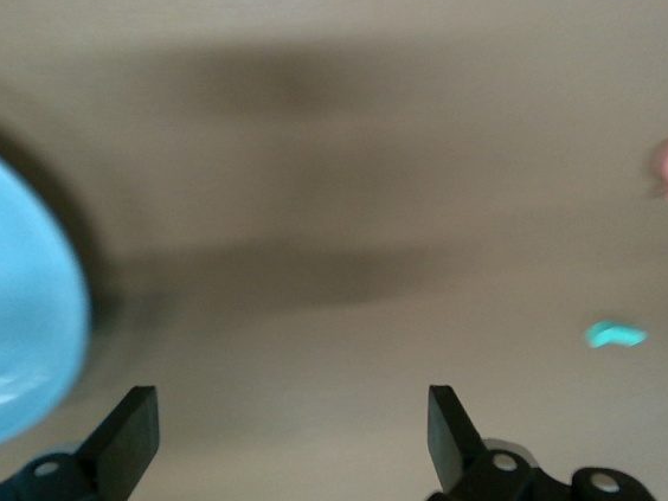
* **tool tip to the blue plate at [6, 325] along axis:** 62 millimetres
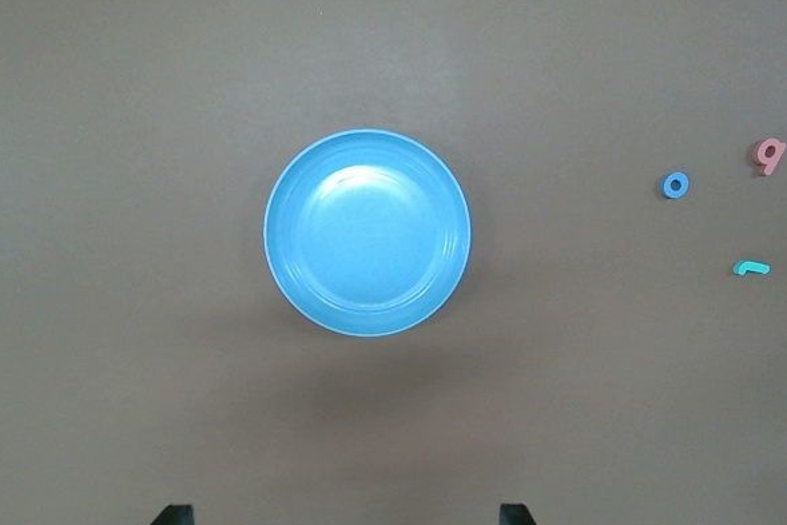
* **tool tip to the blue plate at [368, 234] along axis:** 358 millimetres
